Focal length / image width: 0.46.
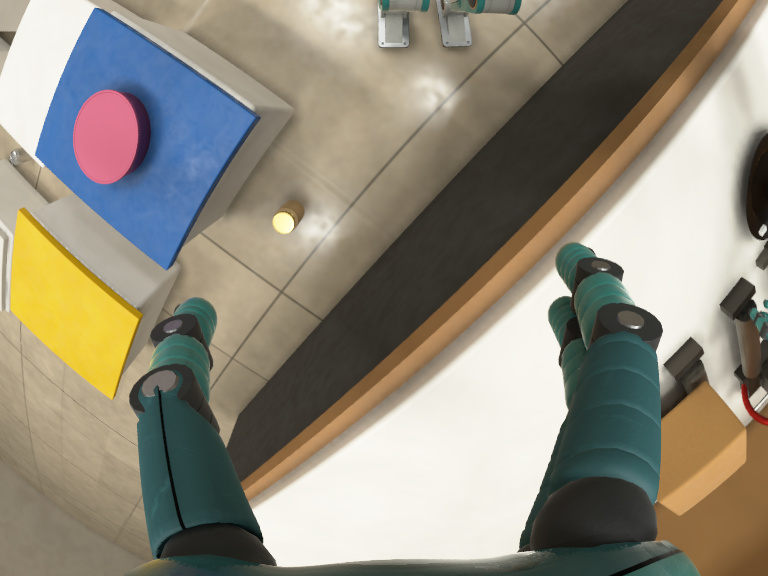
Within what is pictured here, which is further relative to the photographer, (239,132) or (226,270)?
(226,270)

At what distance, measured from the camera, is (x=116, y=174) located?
2.023ft

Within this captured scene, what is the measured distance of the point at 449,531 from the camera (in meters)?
0.677

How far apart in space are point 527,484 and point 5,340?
10.481 ft

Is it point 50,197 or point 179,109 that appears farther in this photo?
point 50,197

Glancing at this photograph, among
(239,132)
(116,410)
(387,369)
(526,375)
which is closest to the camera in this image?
(526,375)

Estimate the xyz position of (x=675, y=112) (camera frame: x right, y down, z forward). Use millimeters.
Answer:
(386, -232, 312)

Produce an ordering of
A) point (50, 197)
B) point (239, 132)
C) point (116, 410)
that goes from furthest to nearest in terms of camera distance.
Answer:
point (116, 410) → point (50, 197) → point (239, 132)

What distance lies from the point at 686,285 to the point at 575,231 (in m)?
0.226

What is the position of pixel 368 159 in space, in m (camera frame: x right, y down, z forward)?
(-0.052, -0.430, 1.125)

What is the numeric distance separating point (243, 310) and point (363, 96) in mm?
951

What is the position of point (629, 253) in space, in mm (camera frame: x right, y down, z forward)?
(306, -43, 365)

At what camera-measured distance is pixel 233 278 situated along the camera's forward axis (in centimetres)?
131.5

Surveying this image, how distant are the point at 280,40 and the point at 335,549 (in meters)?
1.507

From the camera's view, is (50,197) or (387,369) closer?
(387,369)

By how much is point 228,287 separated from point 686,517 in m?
1.872

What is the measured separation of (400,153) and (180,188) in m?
0.706

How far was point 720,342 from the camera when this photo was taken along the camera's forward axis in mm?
448

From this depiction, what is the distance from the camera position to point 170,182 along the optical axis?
0.692m

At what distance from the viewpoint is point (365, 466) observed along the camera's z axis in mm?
532

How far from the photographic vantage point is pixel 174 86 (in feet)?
1.940

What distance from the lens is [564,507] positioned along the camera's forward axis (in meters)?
0.036

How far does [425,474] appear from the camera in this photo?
0.548 m
